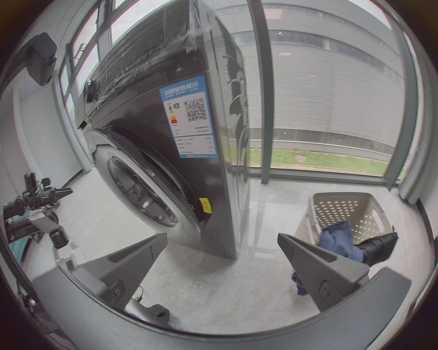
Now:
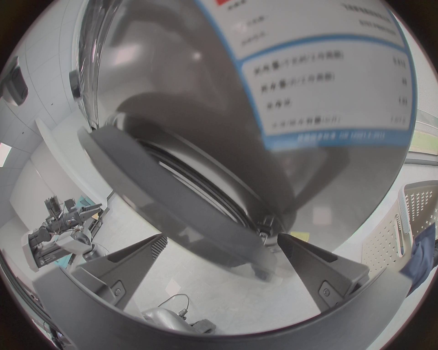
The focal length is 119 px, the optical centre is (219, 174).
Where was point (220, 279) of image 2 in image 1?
[170, 268]
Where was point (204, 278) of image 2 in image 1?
[155, 268]
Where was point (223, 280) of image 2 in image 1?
[172, 268]
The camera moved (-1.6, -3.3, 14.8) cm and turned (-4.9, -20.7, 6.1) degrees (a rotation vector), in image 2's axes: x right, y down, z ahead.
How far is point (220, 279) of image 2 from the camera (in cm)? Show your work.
Match in image 1: (170, 268)
Lens distortion: too large to triangulate
Estimated depth ≈ 47.0 cm
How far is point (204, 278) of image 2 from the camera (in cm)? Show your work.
Match in image 1: (155, 268)
Lens distortion: too large to triangulate
Estimated depth ≈ 50.0 cm
